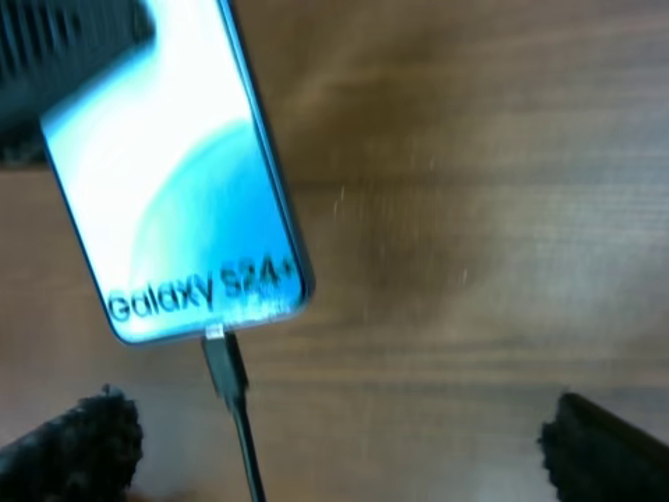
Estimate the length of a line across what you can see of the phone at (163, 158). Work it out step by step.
Actual size ≈ 8.4 cm
Edges: (132, 55), (214, 326)
Apparent size = √((214 − 132)² + (326 − 55)²) = 283 px
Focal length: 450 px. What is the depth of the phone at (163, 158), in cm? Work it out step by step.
Distance from the camera = focal length × actual size / apparent size = 450 × 8.4 / 283 = 13.4 cm
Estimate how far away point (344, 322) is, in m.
0.296
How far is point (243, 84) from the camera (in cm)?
12.8
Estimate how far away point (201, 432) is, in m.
0.363
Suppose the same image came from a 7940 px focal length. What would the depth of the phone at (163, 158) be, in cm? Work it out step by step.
Distance from the camera = focal length × actual size / apparent size = 7940 × 8.4 / 283 = 235.7 cm
